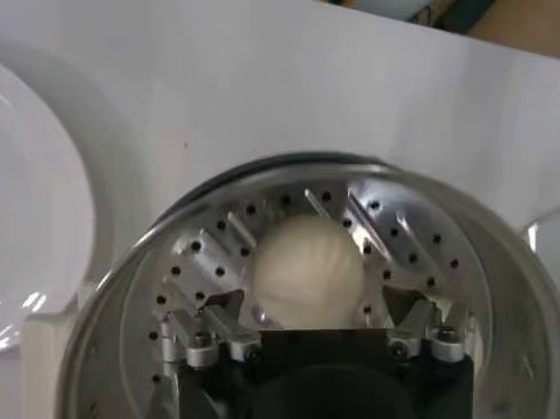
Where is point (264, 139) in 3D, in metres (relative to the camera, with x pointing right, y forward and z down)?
(-0.015, 0.390, -0.072)

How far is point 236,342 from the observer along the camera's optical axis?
0.481 ft

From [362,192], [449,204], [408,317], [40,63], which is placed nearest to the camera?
[408,317]

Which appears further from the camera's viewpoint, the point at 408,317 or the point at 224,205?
the point at 224,205

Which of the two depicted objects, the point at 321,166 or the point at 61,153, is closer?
the point at 321,166

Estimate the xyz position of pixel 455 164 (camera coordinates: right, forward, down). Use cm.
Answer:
(19.2, 40.0, -4.9)

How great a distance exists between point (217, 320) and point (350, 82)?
29.4cm

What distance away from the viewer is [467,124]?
0.391 metres

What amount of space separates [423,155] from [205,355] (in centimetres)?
33.3

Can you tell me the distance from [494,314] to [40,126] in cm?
41.6

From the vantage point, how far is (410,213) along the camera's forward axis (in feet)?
0.803

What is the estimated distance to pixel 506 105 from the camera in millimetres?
387

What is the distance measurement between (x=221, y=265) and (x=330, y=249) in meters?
0.077

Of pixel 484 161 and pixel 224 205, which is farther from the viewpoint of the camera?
pixel 484 161

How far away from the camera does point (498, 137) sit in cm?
39.4

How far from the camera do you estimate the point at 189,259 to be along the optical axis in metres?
0.257

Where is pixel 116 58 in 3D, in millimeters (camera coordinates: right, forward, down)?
(-153, 369, -143)

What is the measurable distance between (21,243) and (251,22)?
0.320 metres

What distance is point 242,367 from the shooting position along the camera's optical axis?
141 millimetres

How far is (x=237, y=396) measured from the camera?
12.5 centimetres

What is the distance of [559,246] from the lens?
0.418m

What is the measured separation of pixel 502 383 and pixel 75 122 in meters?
0.432

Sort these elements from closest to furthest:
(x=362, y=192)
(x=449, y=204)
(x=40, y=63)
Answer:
(x=449, y=204) → (x=362, y=192) → (x=40, y=63)
